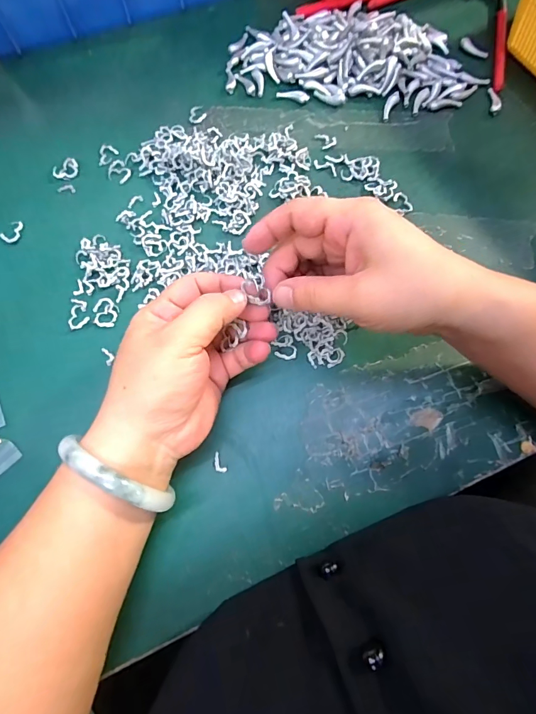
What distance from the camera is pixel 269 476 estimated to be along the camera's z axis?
10.18 inches

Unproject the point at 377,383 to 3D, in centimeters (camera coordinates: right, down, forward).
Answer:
(7.7, 1.8, 27.7)

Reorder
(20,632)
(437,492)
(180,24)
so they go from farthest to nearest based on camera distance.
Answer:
(180,24), (437,492), (20,632)

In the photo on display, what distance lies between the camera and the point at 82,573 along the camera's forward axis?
0.184 metres

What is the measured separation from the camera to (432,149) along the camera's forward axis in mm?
332

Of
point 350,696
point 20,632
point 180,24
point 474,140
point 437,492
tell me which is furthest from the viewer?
point 180,24

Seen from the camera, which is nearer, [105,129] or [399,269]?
[399,269]

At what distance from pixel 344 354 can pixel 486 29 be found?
1.195ft

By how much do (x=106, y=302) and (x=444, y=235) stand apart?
269 millimetres

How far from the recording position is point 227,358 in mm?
251

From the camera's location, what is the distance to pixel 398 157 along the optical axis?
1.079ft

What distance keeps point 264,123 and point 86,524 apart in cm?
33.9

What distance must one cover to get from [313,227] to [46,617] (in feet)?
0.738

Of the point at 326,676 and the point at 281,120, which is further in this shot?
the point at 281,120

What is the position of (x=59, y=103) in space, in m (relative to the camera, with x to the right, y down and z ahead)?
(-0.195, -0.237, 0.359)

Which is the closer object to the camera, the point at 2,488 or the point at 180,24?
the point at 2,488

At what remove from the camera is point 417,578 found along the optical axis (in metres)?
0.181

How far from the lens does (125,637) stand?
232 millimetres

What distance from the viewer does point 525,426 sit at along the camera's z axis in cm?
26.7

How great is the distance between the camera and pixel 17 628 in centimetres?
17.2

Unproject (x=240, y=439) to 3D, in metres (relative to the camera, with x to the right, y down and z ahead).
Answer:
(-0.018, 0.055, 0.265)

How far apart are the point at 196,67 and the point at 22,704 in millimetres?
463

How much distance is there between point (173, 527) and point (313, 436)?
106 millimetres
